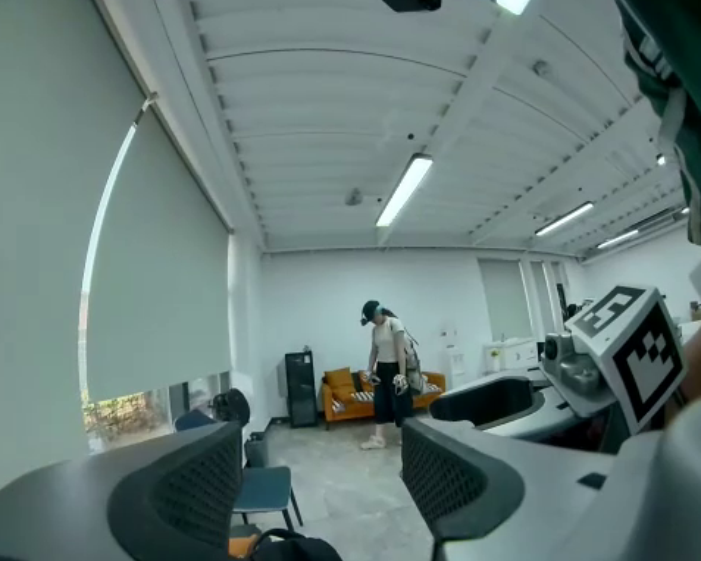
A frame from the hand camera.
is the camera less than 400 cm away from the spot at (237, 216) Yes
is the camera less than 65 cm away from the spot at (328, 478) No
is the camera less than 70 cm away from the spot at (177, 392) No
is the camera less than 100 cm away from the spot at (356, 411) No
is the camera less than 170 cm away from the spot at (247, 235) No
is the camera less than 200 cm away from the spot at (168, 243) Yes
